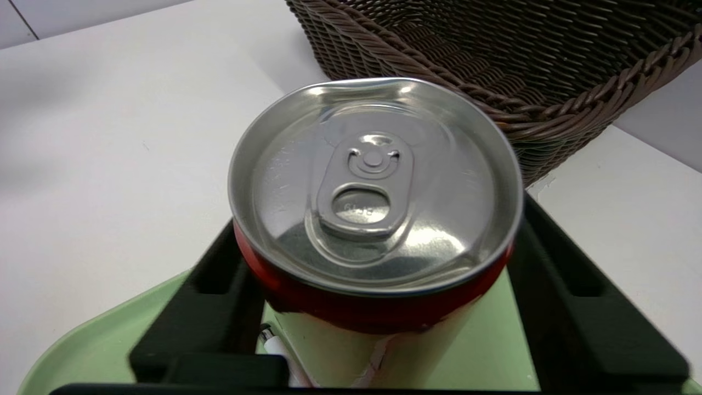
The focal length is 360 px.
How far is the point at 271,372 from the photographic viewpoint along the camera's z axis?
5.6cm

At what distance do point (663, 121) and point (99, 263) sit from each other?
41.7cm

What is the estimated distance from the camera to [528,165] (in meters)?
0.202

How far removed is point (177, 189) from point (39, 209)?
0.097 meters

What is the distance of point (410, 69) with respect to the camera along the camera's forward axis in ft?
0.595

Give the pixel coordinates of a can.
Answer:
(373, 198)

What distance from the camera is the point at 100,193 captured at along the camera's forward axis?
0.263m

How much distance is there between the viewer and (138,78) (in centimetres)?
36.2

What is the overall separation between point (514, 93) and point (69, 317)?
1.189ft

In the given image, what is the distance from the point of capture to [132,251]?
230 mm

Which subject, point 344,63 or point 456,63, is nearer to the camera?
point 344,63

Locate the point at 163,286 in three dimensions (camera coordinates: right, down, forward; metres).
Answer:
(-0.113, 0.052, 0.211)

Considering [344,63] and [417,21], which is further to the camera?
[417,21]

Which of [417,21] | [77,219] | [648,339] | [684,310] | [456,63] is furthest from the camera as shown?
[417,21]

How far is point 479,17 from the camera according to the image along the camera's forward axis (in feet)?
1.101

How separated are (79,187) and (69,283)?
8.6 cm

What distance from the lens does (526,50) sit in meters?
0.311

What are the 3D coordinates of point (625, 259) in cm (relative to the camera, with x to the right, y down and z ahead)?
(17.0, 3.7, 22.1)
